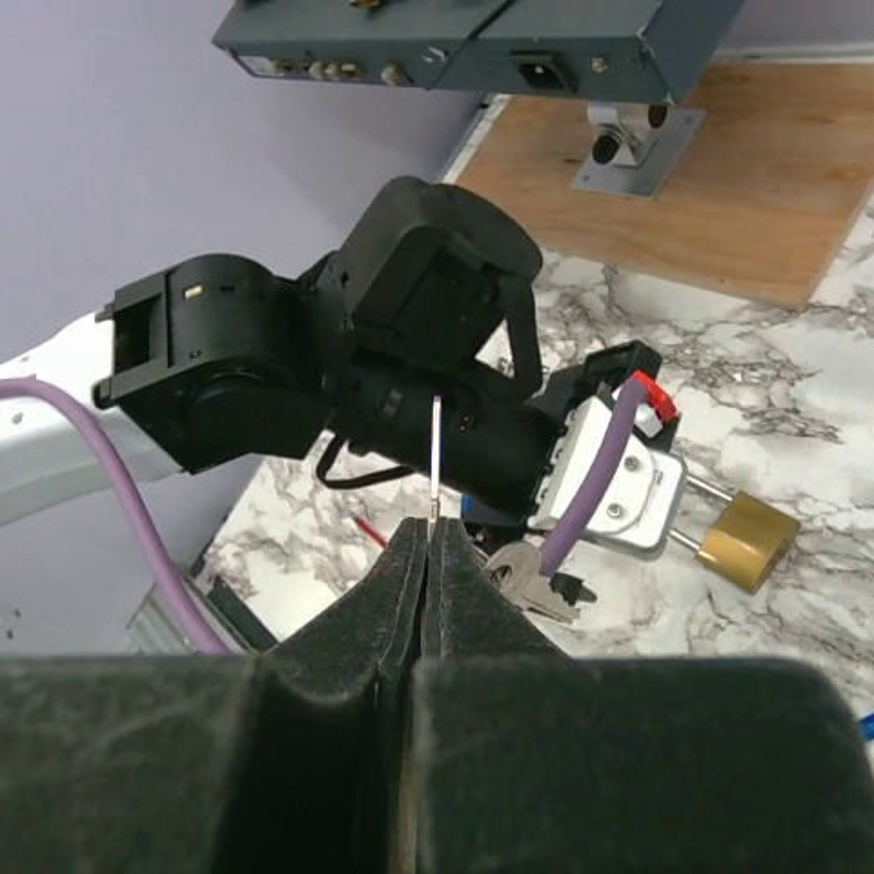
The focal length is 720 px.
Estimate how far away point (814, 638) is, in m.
0.44
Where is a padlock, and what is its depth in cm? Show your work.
Pixel: (747, 541)
Endpoints: (710, 567), (747, 494)
Span in pixels = √((747 − 710)² + (567 − 494)²) = 82 px
Actual span ≈ 5.6 cm
Distance = focal length × actual span ÷ span in pixels = 720 × 5.6 ÷ 82 = 49.2 cm
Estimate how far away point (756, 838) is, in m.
0.03
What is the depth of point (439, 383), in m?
0.32
